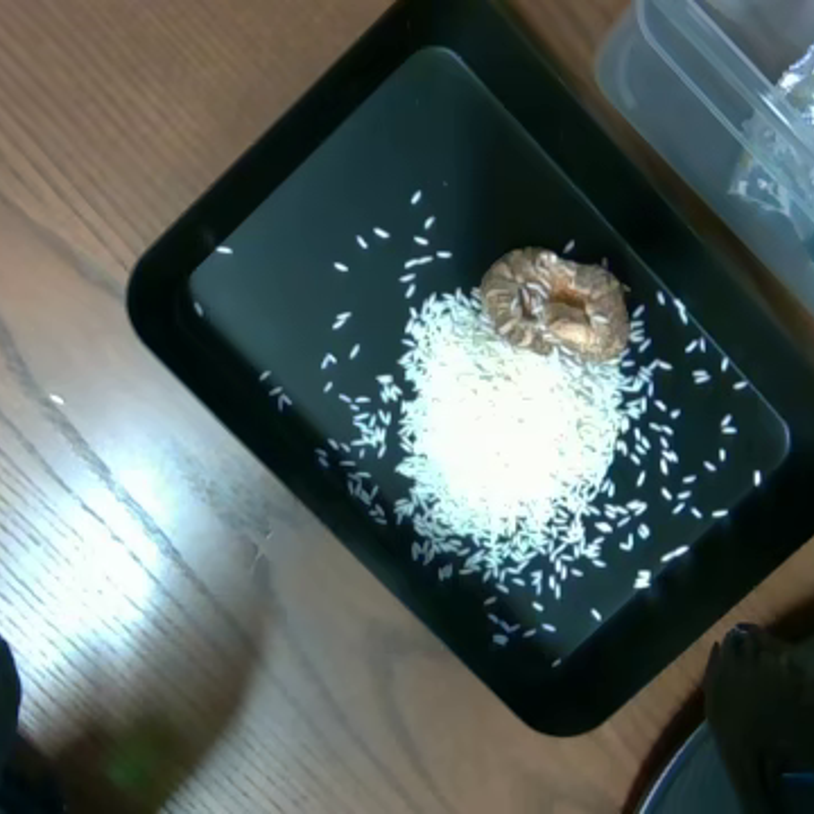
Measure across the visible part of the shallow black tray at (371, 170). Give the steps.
Physical span ≈ 28.0 cm
Edges: (273, 124), (741, 600)
Apparent span = √((741 − 273)² + (600 − 124)²) = 668 px
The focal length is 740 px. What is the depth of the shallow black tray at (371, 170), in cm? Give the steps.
Depth = focal length × physical span ÷ apparent span = 740 × 28.0 ÷ 668 = 31.0 cm
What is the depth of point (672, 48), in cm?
24.5
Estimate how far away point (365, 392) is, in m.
0.328
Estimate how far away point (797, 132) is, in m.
0.228
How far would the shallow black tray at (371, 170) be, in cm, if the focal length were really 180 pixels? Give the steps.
Depth = focal length × physical span ÷ apparent span = 180 × 28.0 ÷ 668 = 7.5 cm
